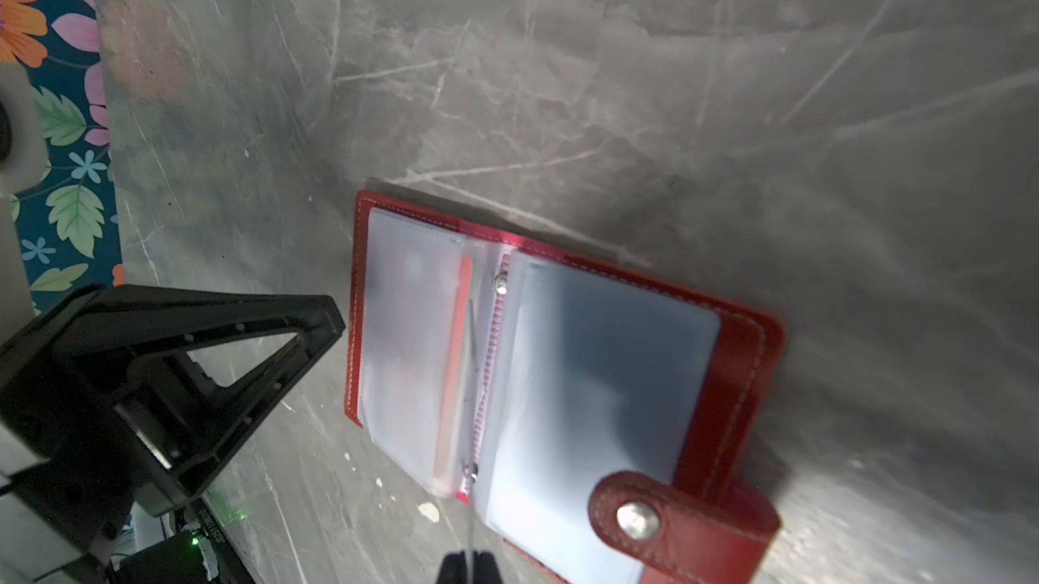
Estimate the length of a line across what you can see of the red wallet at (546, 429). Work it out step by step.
Actual size ~ 9.9 cm
Edge pixels: (510, 542), (600, 262)
Size in the image = sqrt((600 - 510)**2 + (542 - 262)**2) = 294 px
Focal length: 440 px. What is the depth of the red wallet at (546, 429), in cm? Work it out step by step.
Distance = focal length * actual size / size in the image = 440 * 9.9 / 294 = 14.8 cm
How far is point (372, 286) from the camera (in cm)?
18.7
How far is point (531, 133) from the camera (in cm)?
13.4
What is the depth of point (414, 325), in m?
0.170
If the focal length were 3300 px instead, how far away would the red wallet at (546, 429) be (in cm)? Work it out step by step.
Distance = focal length * actual size / size in the image = 3300 * 9.9 / 294 = 111.1 cm
